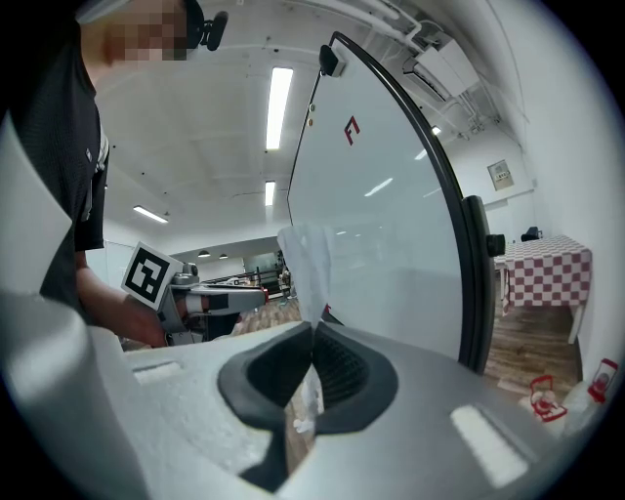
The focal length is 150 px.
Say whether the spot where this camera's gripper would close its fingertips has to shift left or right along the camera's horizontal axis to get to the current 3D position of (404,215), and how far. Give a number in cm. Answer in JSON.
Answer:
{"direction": "right", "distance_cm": 15.6}

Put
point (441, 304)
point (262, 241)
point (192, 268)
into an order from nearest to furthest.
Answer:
1. point (441, 304)
2. point (192, 268)
3. point (262, 241)

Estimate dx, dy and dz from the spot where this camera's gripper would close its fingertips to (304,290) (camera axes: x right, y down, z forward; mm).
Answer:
(0, -21, 5)

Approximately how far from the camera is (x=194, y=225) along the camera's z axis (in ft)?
12.944

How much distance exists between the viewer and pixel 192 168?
2.792 meters

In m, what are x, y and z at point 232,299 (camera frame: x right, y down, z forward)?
(-0.107, 0.067, 0.177)

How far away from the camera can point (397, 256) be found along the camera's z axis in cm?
24.0

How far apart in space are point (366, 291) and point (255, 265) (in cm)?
505.5

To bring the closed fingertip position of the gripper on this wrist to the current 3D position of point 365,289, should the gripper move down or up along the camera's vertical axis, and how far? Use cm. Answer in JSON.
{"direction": "down", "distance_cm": 5.2}

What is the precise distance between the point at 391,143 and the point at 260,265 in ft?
17.107

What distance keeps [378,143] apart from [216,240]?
16.659 feet

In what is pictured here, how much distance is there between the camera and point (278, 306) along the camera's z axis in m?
3.851

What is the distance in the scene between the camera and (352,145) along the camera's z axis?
12.03 inches

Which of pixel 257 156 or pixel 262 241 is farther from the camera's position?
pixel 262 241

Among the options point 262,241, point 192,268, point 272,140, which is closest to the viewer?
point 192,268

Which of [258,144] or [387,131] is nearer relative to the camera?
[387,131]

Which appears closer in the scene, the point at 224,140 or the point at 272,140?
the point at 272,140

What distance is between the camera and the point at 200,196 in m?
3.846

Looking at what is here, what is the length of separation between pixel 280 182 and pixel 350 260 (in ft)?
14.614

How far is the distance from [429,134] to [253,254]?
5.259 meters

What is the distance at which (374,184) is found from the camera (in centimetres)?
26.9

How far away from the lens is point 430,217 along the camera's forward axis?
0.171 meters

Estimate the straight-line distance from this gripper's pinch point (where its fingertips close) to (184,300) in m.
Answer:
0.163

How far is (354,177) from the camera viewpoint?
32.5 centimetres

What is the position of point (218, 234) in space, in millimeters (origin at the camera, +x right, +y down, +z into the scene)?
(-3008, -446, 4194)

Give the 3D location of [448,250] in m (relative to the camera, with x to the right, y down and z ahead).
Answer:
(0.175, 0.002, 0.151)

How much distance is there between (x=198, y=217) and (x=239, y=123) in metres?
3.229
